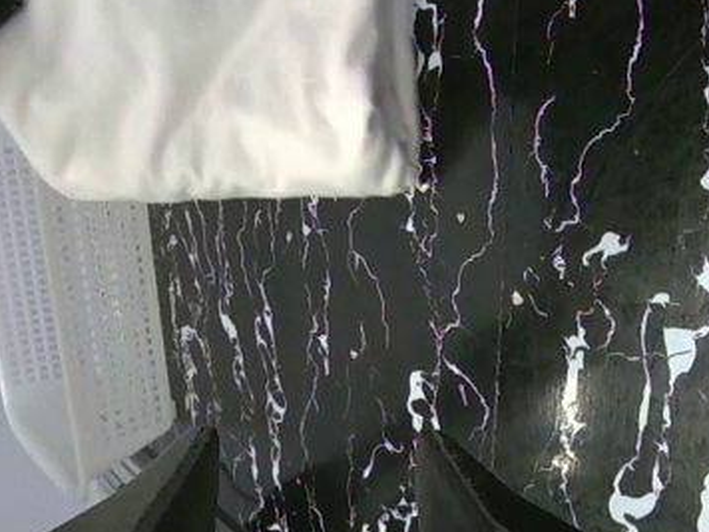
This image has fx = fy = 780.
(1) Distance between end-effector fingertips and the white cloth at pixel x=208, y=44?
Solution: 27.2cm
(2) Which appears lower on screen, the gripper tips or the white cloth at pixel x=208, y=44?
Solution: the gripper tips
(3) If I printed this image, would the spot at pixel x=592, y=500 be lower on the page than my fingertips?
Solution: yes
